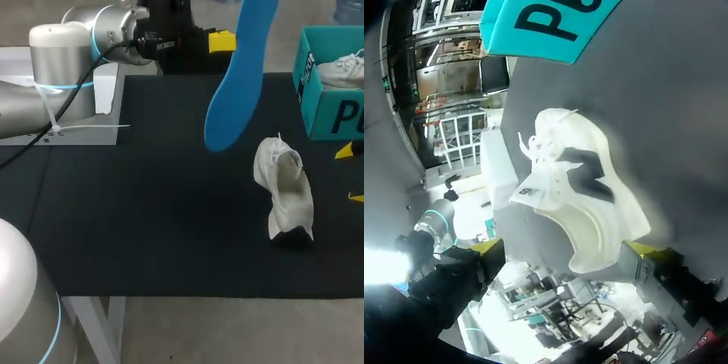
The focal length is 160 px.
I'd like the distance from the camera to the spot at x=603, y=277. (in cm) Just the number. 32.5
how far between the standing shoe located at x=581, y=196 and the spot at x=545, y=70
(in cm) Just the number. 30.9
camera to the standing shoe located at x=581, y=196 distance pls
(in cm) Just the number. 19.1
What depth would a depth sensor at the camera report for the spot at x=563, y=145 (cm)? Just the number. 23.2
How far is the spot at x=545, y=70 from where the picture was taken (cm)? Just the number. 31.2
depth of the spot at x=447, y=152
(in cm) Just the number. 377.9
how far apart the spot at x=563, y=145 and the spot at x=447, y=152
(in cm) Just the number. 457.8
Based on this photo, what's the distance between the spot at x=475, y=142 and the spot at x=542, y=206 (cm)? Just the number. 470.4
